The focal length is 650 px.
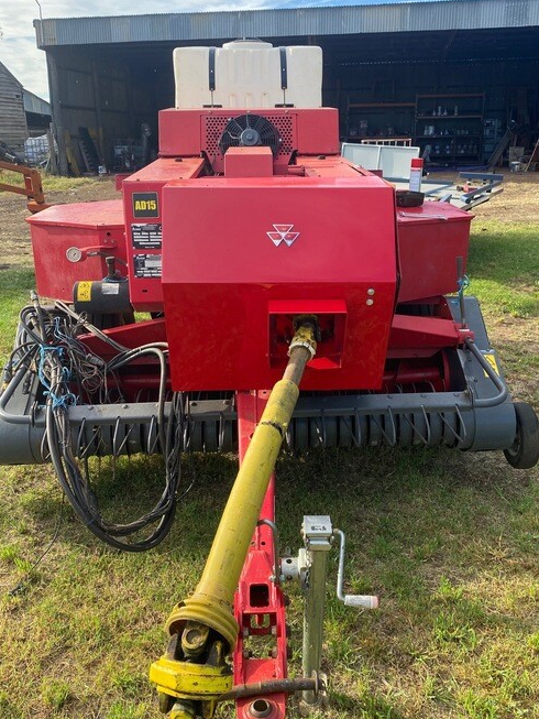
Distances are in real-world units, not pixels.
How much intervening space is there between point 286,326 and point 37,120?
130 ft

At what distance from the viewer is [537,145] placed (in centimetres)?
2145

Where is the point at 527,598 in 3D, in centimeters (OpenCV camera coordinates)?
(101, 93, 259)

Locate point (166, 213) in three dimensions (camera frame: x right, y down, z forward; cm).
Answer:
(-37, -53, 237)

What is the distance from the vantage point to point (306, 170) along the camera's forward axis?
345cm

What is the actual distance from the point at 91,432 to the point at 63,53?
22.1 meters

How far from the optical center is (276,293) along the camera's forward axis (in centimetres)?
231

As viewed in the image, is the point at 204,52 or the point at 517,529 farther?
the point at 204,52

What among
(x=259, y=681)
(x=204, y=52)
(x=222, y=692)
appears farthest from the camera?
(x=204, y=52)

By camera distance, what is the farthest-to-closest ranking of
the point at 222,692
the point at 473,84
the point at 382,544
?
the point at 473,84 > the point at 382,544 > the point at 222,692

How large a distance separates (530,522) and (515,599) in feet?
1.82

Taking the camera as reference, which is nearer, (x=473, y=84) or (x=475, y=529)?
(x=475, y=529)

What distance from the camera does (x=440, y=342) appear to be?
10.9 feet

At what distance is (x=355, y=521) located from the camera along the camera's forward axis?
309cm

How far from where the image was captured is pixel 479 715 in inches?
83.2

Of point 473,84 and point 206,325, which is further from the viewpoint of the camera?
point 473,84

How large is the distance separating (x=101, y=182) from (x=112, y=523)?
18521 mm

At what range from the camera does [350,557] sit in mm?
2844

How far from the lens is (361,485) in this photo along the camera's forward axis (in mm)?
3371

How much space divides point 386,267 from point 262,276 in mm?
443

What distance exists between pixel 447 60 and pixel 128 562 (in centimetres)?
2659

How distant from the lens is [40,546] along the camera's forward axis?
2.99m

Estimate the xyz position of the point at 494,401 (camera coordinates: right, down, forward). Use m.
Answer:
(1.02, 0.19, 2.97)
